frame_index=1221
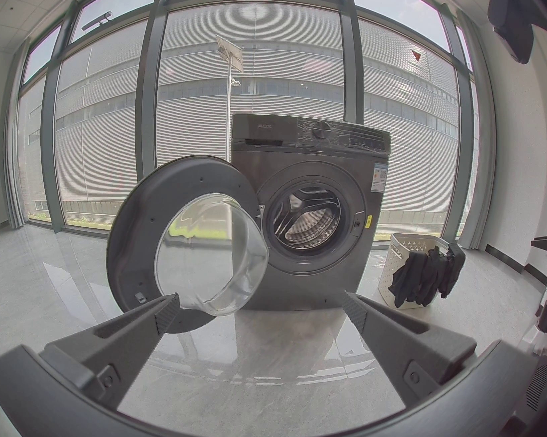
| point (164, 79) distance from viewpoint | 915 millimetres |
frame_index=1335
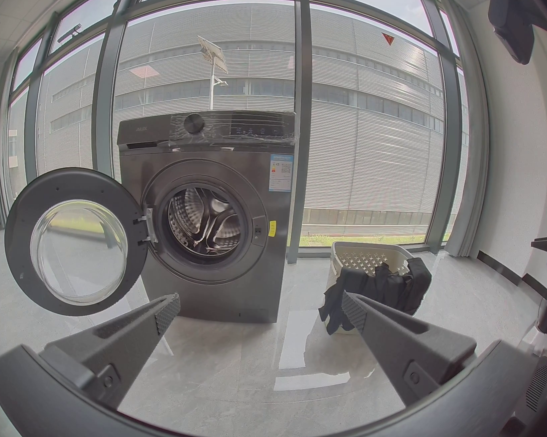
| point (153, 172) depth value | 465 millimetres |
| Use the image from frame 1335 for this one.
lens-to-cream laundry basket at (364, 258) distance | 806 millimetres |
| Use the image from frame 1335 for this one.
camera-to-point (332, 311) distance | 606 millimetres |
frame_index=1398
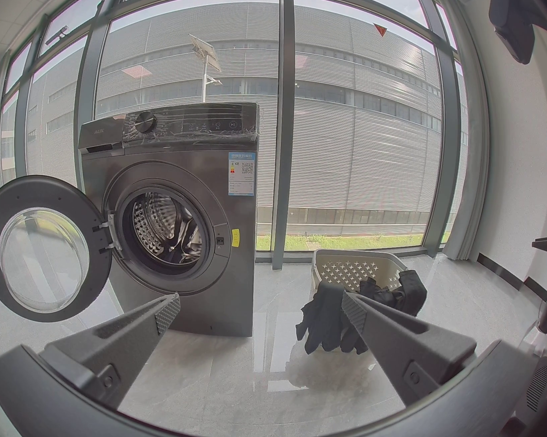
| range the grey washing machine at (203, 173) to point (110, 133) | 320 millimetres |
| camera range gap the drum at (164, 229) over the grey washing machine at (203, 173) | 210 millimetres |
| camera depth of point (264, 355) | 579 millimetres |
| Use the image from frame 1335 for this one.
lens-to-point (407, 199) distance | 1313 millimetres |
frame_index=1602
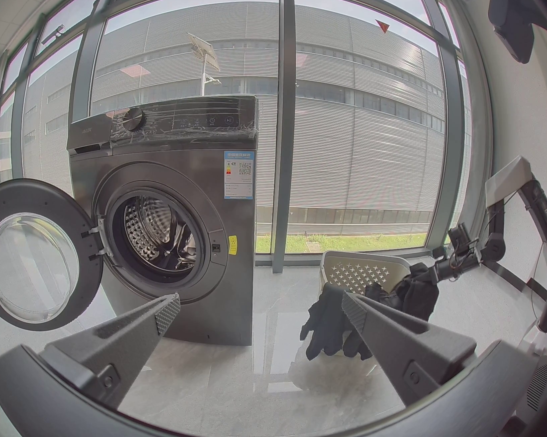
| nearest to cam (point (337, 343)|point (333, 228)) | point (337, 343) |
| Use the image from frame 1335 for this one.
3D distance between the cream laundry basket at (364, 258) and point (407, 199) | 949 millimetres |
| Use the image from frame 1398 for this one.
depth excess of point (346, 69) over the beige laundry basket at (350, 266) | 119 millimetres |
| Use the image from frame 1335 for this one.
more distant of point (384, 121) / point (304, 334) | point (384, 121) |
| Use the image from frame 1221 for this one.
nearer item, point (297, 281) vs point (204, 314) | point (204, 314) |
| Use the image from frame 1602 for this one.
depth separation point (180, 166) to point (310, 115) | 559 millimetres |
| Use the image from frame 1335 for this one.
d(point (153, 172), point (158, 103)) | 908 millimetres |
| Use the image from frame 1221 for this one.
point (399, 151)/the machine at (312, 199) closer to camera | the machine at (312, 199) |
